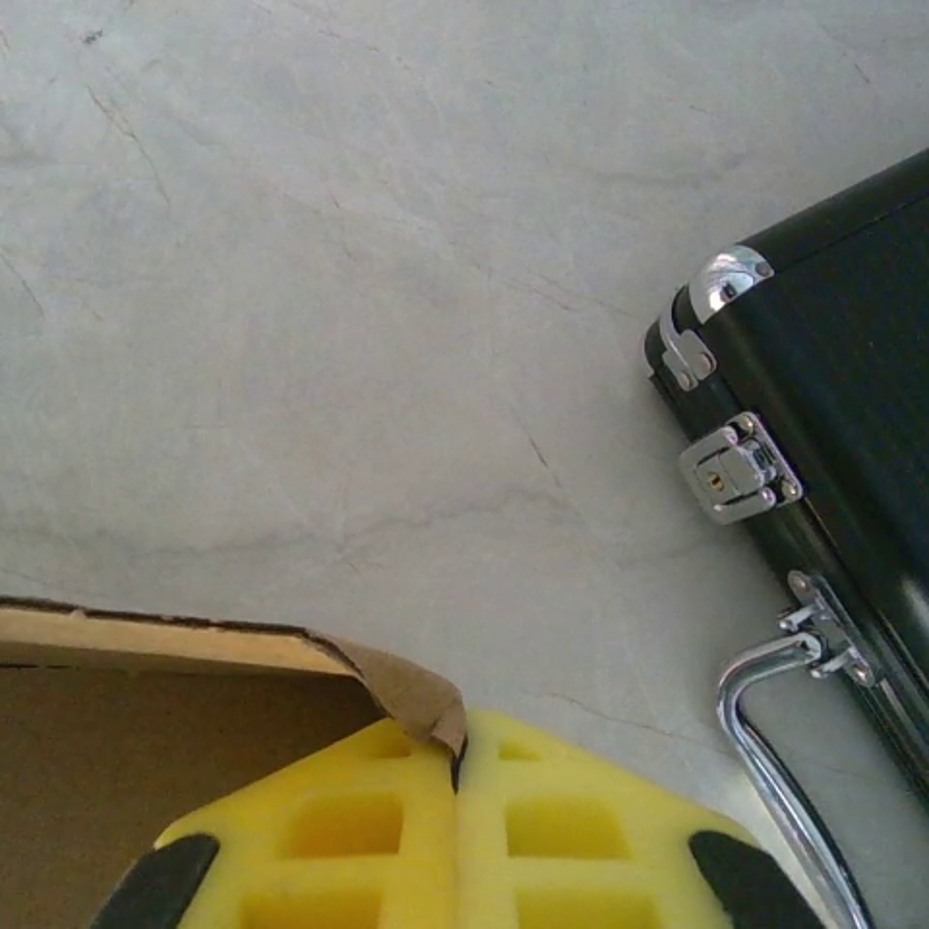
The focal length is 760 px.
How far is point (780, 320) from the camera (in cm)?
18.6
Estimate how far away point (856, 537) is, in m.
0.185
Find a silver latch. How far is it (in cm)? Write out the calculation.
Position in the image: (734, 469)
Edges: (712, 431), (762, 512)
Size in pixels = sqrt((762 - 712)^2 + (512 - 431)^2) = 95 px
Physical size ≈ 2.5 cm
Depth = focal length * physical size / size in pixels = 760 * 2.5 / 95 = 20.0 cm
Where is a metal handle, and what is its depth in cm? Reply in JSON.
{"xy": [761, 662], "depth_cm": 21.1}
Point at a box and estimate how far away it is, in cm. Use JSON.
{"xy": [20, 744], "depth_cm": 20.5}
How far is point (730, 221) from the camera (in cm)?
27.0
